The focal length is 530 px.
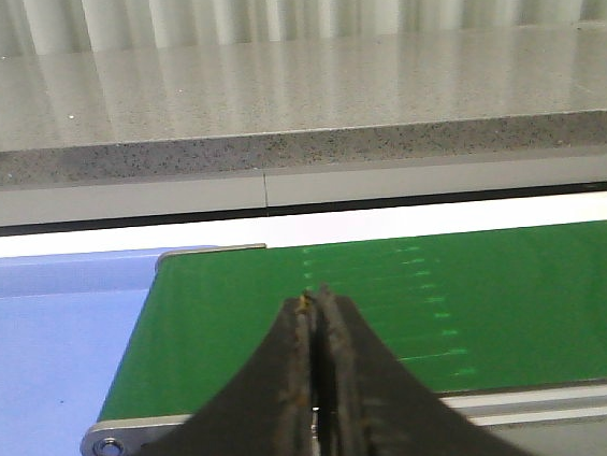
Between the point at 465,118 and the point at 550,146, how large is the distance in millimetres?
104

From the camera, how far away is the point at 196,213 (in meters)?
0.573

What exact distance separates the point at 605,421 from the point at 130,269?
36.0 cm

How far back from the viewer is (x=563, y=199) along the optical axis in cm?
53.6

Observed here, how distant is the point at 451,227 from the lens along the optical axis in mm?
512

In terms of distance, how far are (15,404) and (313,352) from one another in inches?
12.78

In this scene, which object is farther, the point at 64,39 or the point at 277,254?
the point at 64,39

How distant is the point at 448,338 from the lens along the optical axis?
288 millimetres

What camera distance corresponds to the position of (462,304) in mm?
312

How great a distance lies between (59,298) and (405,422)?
44.5 centimetres

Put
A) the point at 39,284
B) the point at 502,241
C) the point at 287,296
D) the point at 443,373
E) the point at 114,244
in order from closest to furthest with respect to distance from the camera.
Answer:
1. the point at 443,373
2. the point at 287,296
3. the point at 502,241
4. the point at 39,284
5. the point at 114,244

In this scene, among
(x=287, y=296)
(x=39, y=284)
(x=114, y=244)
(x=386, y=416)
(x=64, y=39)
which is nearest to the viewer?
(x=386, y=416)

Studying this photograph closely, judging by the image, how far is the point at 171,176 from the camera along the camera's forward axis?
1.797 ft

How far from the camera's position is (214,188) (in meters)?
0.560

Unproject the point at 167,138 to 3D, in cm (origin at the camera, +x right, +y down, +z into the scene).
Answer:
(-13.8, -9.1, 53.4)

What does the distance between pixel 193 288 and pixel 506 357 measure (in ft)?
0.633

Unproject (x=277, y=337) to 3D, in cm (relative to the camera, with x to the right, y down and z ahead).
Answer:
(-0.5, 2.0, 10.0)

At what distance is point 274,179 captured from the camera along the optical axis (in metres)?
0.559

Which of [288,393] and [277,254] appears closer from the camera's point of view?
[288,393]

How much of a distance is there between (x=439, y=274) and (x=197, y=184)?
0.303 m

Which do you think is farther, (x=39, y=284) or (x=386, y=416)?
(x=39, y=284)

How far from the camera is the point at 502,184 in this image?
58.1cm

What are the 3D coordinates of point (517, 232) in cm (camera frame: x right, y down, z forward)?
(15.5, 0.3, 38.0)
